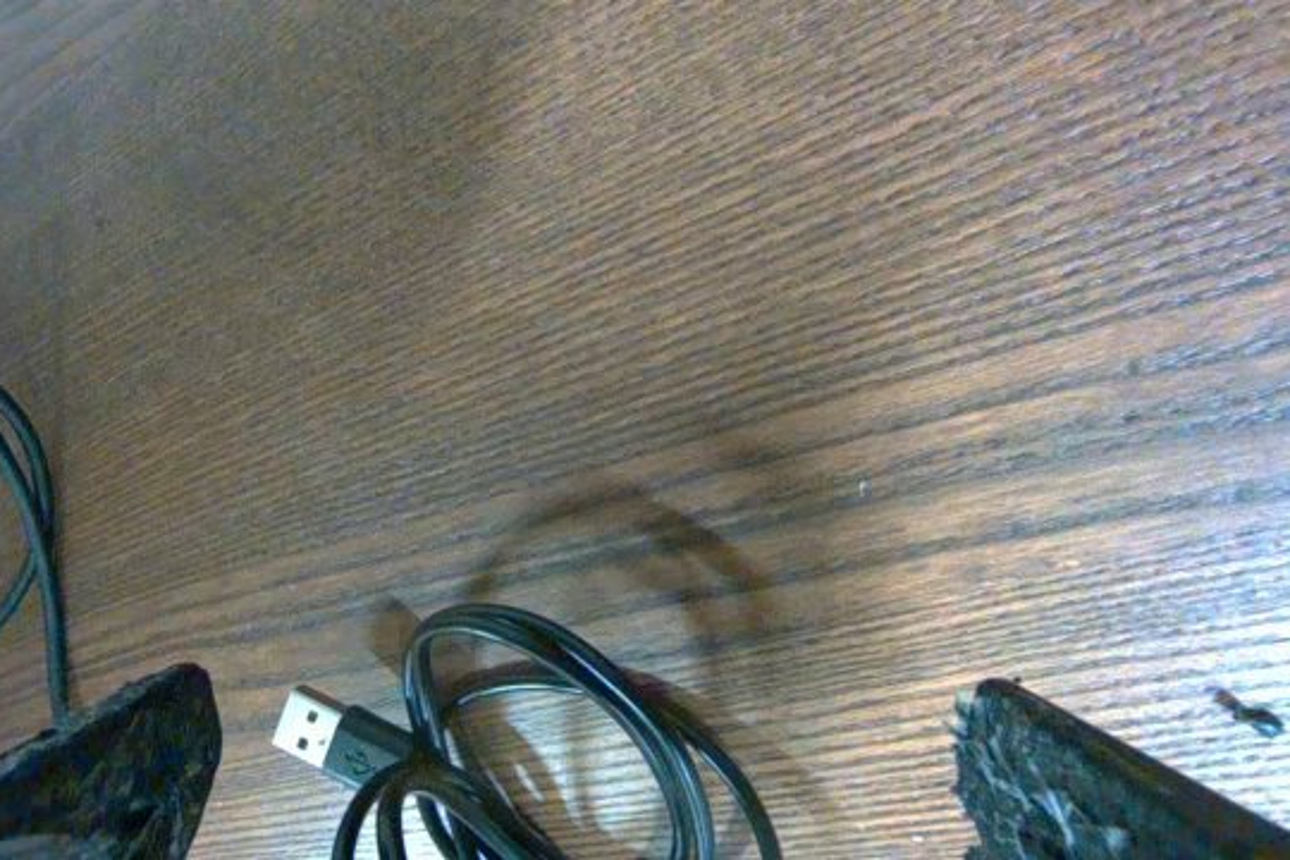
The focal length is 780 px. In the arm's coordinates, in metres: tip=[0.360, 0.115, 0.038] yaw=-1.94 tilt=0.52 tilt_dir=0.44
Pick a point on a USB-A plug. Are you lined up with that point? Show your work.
USB-A plug: at (347, 741)
Where the gripper would land: (699, 607)
Gap right in the picture ~ -0.067 m
Gap up in the picture ~ -0.030 m
Picture right, in the arm's axes = (cos(yaw), sin(yaw)) = (cos(-1.94), sin(-1.94)) = (-0.361, -0.933)
Picture up, in the arm's axes = (-sin(yaw), cos(yaw)) = (0.933, -0.361)
Move = gap right * picture right + gap up * picture up = -0.067 * (-0.361, -0.933) + (-0.030) * (0.933, -0.361) = (-0.004, 0.073) m
Target = tip + move = (0.360, 0.115) + (-0.004, 0.073) = (0.356, 0.188) m
Distance to move = sqrt((-0.004)**2 + 0.073**2) = 0.073 m
Lined up (within 0.02 m)? 0.073 >= 0.02, so no
